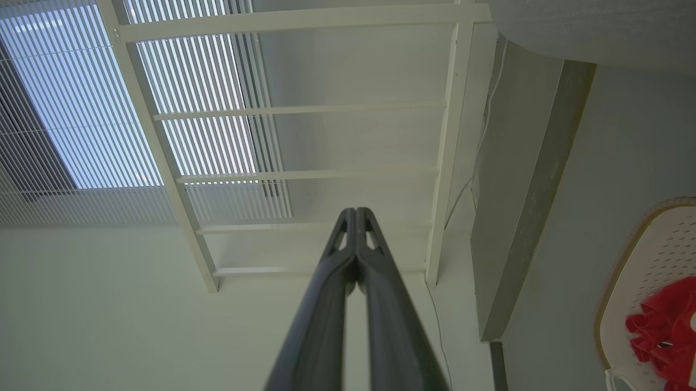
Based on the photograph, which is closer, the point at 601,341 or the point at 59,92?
the point at 601,341

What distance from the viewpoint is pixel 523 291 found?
2.646 feet

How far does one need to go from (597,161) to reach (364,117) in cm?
67.3

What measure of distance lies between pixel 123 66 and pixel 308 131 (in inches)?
22.20

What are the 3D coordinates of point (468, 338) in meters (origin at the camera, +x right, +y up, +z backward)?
(0.438, -0.521, -0.950)

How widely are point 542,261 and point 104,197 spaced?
1715mm

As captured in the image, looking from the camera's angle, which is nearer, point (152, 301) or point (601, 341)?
point (601, 341)

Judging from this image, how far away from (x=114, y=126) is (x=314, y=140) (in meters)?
0.81

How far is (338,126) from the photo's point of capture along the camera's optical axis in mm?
995

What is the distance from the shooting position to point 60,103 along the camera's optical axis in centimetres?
97.9

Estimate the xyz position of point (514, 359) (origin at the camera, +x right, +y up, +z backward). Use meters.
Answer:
(0.558, -0.550, -0.863)

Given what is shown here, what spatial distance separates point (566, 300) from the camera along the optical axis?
62.9 cm

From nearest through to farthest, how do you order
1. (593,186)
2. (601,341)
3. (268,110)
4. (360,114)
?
(601,341) → (593,186) → (268,110) → (360,114)

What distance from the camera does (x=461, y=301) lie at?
3.237 ft

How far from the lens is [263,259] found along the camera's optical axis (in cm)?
105.9

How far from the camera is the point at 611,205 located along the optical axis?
1.637 feet

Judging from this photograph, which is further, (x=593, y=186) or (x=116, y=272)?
(x=116, y=272)

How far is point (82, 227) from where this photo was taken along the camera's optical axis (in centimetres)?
119.8

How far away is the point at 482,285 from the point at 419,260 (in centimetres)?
23.0

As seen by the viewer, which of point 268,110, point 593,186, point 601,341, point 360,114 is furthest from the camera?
point 360,114

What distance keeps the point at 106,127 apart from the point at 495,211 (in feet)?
4.87

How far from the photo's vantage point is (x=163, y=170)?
0.80 m

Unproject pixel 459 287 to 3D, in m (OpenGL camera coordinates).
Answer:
(0.425, -0.350, -1.000)
